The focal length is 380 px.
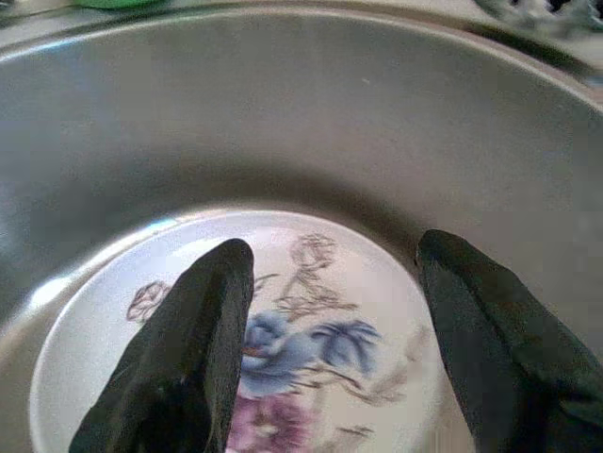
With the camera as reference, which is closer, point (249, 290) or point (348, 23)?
point (249, 290)

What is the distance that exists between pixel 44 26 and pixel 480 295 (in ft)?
0.916

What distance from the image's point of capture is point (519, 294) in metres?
0.069

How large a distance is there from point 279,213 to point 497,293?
203 mm

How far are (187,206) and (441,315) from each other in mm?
212

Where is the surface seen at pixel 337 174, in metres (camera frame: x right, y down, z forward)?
(0.023, -0.029, 0.232)

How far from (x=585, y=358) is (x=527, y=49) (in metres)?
0.124

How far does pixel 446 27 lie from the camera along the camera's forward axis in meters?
0.161

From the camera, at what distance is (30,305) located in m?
0.239

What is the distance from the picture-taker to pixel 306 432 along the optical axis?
17.1cm

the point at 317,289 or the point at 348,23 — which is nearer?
the point at 348,23

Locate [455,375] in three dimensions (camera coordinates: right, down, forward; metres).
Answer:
(0.033, 0.033, 0.081)

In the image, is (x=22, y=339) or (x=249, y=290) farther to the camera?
(x=22, y=339)

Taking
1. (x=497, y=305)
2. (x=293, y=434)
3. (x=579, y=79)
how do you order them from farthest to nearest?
(x=293, y=434) → (x=579, y=79) → (x=497, y=305)

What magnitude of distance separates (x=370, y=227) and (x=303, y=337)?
0.256 ft

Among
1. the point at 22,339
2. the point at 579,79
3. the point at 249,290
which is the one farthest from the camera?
the point at 22,339

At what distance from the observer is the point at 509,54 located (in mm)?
143

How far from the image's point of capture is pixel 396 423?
168mm

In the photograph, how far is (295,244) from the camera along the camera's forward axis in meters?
0.253

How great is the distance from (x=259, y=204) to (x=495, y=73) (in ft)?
0.543

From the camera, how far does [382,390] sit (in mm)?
179

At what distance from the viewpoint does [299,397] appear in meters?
0.182

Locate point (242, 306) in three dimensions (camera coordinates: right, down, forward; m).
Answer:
(-0.014, 0.020, 0.090)
